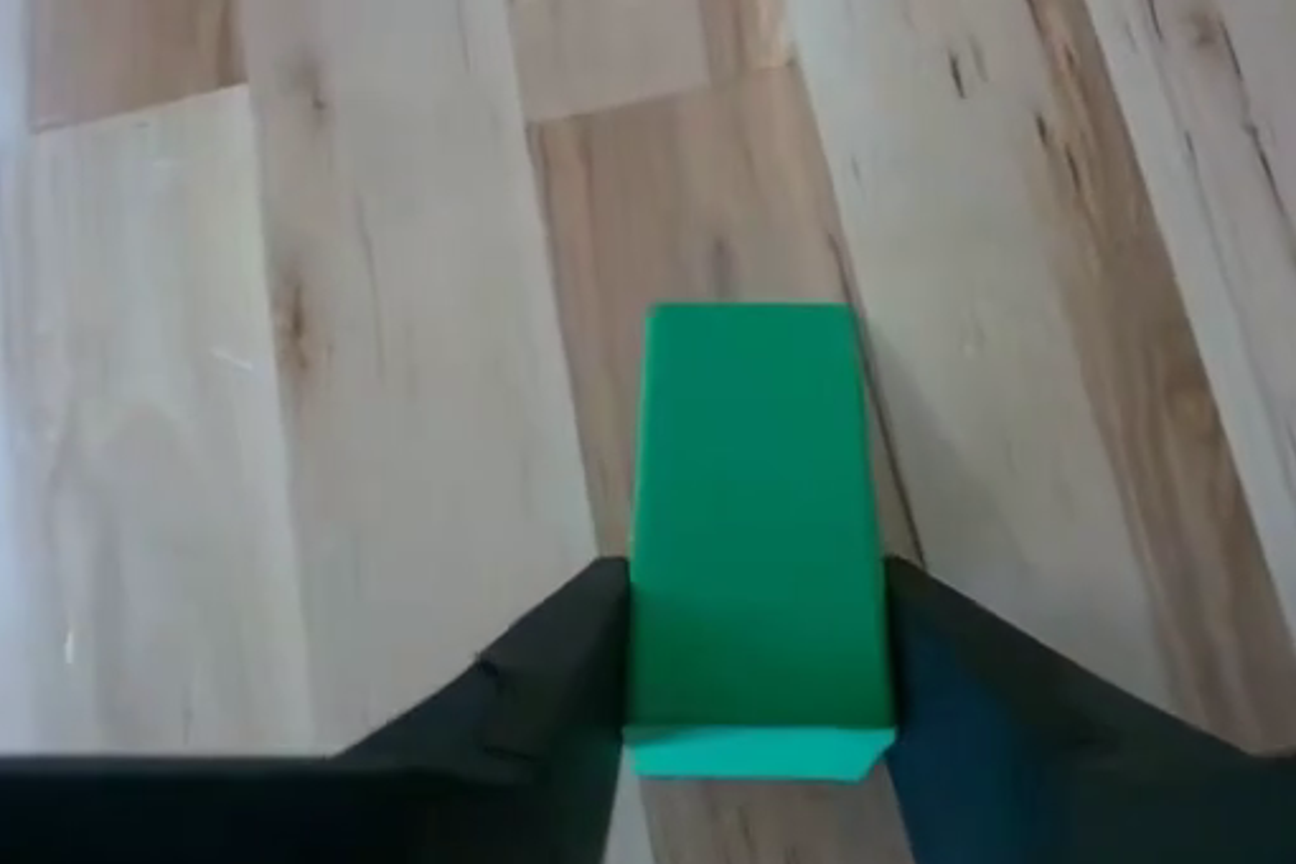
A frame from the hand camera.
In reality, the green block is one inch wide.
